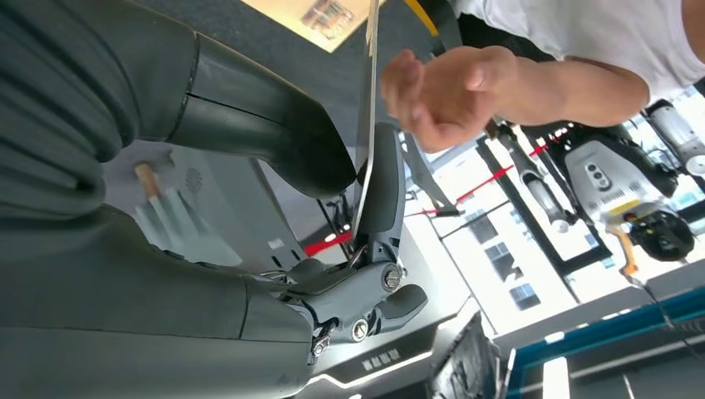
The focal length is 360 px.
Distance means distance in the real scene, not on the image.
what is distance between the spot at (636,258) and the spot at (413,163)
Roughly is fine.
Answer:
8 feet
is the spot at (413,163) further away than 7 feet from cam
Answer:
yep
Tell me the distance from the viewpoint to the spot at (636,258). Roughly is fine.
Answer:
5 feet
